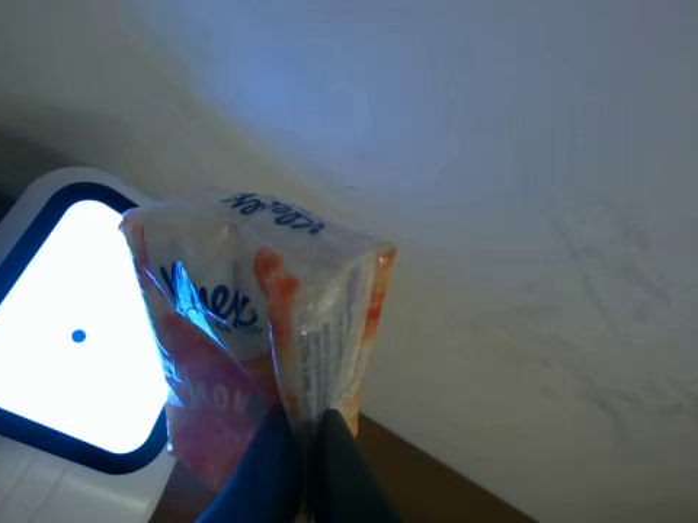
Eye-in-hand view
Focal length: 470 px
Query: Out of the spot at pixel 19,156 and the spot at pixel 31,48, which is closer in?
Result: The spot at pixel 31,48
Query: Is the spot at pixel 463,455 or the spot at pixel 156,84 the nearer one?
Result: The spot at pixel 156,84
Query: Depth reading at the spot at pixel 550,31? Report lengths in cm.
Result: Around 17.6 cm
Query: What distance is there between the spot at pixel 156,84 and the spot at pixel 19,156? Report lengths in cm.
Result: Around 9.0 cm
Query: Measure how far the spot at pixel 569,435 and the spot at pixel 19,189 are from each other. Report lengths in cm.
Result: Around 38.7 cm
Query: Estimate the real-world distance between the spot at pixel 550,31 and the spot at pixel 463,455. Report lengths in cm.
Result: Around 31.8 cm
